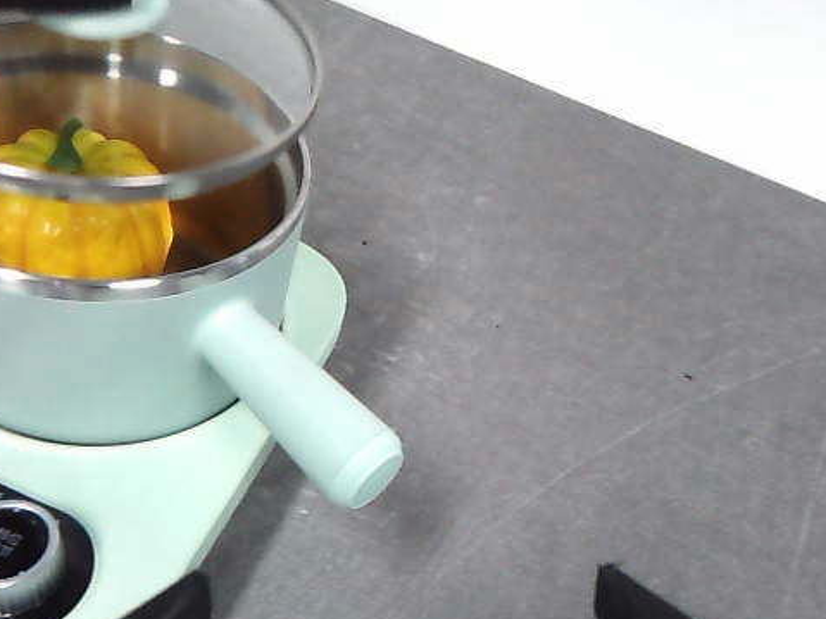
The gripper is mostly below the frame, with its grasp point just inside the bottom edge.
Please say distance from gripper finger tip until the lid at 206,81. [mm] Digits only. 277
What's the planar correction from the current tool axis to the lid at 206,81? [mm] 83 to the left, 81 up
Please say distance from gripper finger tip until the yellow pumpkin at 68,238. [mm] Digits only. 249
